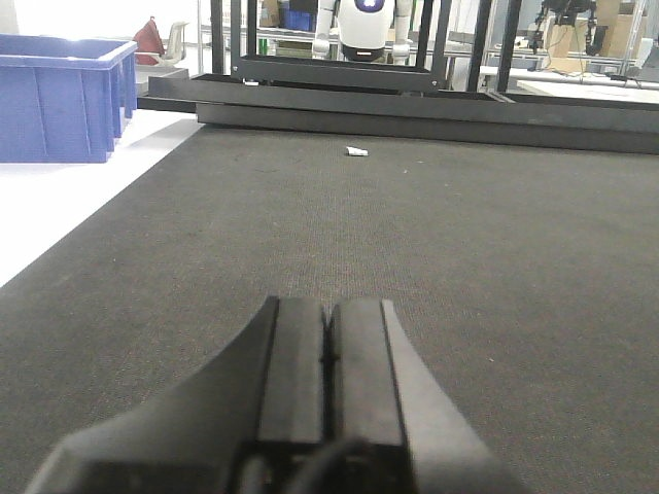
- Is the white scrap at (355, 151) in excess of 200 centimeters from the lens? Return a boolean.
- false
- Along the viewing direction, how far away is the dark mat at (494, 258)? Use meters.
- about 0.507 meters
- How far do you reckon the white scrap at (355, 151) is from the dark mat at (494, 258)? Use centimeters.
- about 39.7 centimeters
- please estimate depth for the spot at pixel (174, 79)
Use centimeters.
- about 98.2 centimeters
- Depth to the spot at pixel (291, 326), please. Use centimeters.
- about 10.1 centimeters
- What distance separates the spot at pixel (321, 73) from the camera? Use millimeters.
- about 1675 millimeters
